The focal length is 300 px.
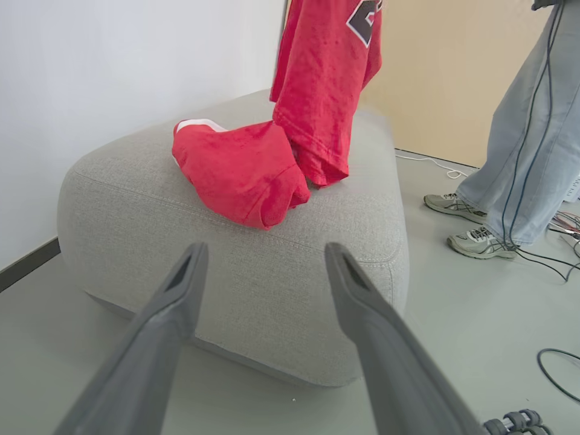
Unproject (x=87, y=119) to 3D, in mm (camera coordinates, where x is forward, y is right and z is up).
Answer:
(723, -513, 250)

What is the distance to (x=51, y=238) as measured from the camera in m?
0.711

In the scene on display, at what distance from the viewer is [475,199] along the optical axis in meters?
1.247

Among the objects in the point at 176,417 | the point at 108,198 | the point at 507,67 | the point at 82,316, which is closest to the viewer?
the point at 108,198

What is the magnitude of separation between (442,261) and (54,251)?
1199 millimetres

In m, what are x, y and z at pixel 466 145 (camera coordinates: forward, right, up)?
(1.941, 1.122, 0.457)

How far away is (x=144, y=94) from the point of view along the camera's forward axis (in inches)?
34.50

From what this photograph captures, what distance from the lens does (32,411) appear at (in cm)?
43.9

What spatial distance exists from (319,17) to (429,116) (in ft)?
5.954

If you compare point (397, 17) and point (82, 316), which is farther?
point (397, 17)

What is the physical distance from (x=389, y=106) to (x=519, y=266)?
4.018 ft

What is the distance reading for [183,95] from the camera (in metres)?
1.042

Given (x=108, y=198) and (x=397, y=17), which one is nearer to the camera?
(x=108, y=198)

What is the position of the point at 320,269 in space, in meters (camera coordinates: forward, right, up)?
(0.382, 0.040, -0.066)

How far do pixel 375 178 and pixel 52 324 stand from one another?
72.8 cm

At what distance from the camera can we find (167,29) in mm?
876

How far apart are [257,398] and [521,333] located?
0.760 metres

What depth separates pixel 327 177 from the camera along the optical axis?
456 millimetres

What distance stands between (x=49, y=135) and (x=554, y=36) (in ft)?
4.503

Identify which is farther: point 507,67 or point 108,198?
point 507,67

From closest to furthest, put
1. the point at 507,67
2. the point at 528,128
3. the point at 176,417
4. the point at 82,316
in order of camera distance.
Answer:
the point at 176,417 < the point at 82,316 < the point at 528,128 < the point at 507,67

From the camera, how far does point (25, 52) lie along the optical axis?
0.539 metres

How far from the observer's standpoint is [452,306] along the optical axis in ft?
2.841
